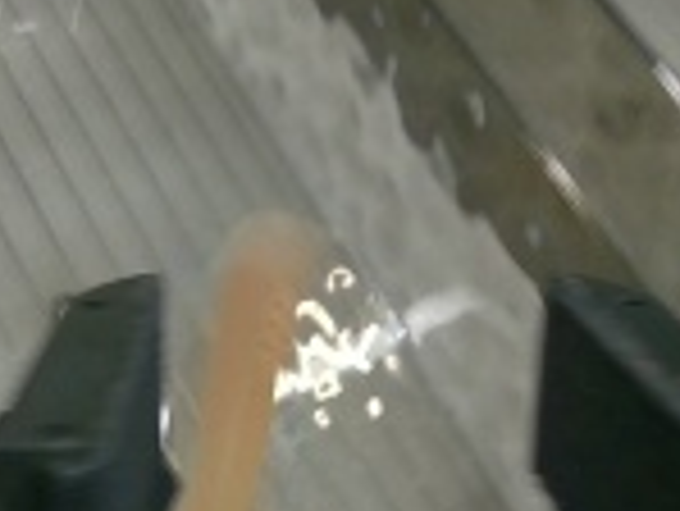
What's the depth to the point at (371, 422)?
23.8 centimeters
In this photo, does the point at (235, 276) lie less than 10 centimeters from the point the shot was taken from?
No
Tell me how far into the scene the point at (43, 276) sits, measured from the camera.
22.7 centimeters
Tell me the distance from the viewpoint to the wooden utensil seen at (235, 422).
22.5 centimeters
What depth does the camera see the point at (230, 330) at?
23.7 centimeters
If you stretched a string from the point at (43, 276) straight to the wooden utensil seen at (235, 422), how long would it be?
5.6 centimeters
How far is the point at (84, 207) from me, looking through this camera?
23.9 centimeters
